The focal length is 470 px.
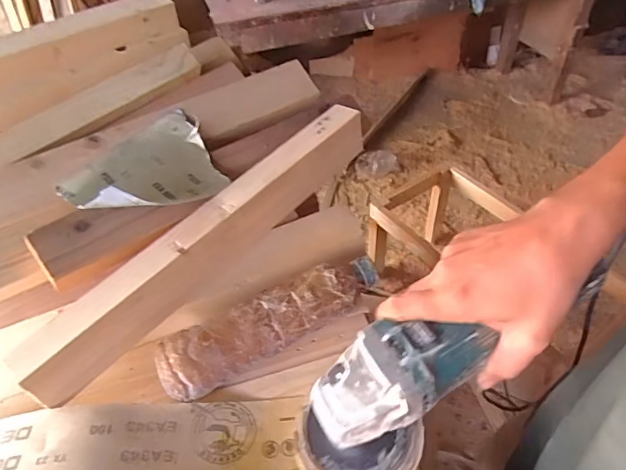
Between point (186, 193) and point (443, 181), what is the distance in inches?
57.81

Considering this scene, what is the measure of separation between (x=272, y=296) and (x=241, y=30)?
169.1 centimetres

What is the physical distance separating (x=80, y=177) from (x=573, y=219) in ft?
1.485

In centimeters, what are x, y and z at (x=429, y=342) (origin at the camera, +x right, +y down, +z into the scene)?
(8.0, 7.4, 32.4)

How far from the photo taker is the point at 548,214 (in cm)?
32.3

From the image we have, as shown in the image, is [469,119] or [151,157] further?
[469,119]

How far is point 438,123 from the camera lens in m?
2.674

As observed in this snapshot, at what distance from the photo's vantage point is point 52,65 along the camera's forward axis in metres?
0.601

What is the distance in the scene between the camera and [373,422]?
0.321m

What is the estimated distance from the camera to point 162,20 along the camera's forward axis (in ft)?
2.170

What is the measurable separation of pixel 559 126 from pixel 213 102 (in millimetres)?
2485

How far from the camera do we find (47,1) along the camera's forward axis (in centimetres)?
203.4

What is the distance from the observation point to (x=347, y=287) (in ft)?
1.487

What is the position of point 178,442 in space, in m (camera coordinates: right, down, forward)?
(-0.113, 0.174, 0.396)

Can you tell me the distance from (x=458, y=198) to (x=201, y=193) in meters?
1.827

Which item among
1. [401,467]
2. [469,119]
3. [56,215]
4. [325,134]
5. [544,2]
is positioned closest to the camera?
[401,467]

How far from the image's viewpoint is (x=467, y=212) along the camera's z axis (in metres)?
2.111

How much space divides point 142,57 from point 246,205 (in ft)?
1.086

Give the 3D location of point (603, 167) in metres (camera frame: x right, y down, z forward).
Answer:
(0.213, -0.049, 0.344)

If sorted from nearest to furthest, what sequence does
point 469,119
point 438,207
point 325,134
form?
point 325,134
point 438,207
point 469,119

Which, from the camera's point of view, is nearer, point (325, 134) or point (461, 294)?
point (461, 294)

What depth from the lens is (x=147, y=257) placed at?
1.475 ft
